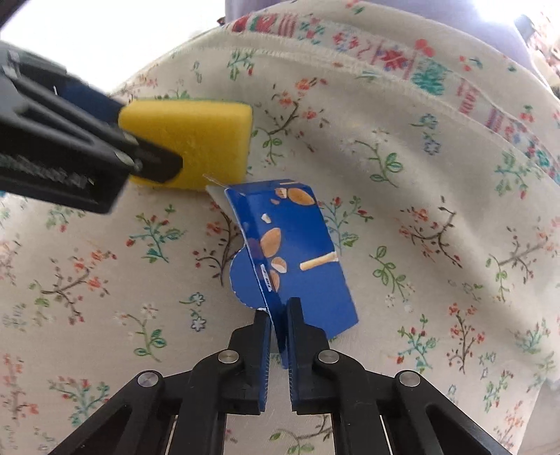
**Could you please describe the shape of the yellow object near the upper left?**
It is a rectangular block.

**Would the point at (126,366) be more than 40 mm from the camera in this shot?**
Yes

**Which is farther away in this picture, the point at (185,201) or the point at (419,158)?**
The point at (185,201)

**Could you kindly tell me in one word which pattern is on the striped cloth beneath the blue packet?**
Floral.

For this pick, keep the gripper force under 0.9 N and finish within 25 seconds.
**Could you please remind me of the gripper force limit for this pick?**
Under 0.9 N.

**Of the blue snack box at (297,252) and the point at (137,208), which has the smaller depth?**
The blue snack box at (297,252)

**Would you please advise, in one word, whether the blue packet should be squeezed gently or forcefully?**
Gently.

